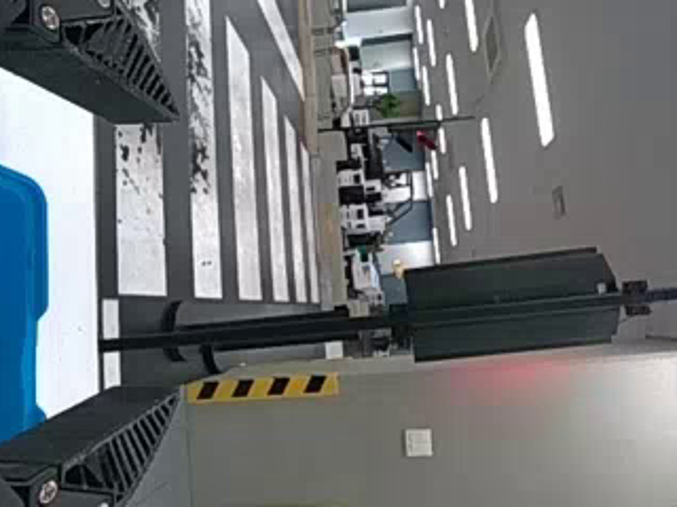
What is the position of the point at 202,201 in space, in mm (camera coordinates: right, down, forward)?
(-832, -318, 2820)

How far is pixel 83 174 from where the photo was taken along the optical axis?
58.8 centimetres

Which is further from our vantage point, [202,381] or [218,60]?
[218,60]

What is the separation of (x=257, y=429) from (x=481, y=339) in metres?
1.281

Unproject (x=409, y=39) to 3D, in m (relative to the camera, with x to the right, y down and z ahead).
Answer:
(1.570, -4.766, 10.089)

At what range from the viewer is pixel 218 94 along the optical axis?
10.798 feet

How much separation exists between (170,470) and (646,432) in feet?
7.225

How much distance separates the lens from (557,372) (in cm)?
214.7

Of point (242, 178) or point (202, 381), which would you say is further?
point (242, 178)

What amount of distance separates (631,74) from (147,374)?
127.31 inches

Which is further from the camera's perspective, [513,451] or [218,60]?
[218,60]

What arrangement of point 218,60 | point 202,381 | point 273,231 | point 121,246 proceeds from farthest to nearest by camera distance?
point 273,231 → point 218,60 → point 202,381 → point 121,246

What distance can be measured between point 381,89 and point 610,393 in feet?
30.178

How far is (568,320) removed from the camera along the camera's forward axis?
1.554 m

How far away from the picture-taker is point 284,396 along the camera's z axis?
229.7 cm

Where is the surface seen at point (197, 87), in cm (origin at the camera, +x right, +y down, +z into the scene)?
(-89.2, -105.6, 291.9)

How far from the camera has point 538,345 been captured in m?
1.611

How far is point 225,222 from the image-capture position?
10.396 feet

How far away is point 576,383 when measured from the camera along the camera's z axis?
6.990ft

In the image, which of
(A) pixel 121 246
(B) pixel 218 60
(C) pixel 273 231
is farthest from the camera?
(C) pixel 273 231

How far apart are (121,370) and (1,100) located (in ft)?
5.319

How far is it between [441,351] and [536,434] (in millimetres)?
899

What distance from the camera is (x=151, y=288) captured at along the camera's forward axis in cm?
215.5
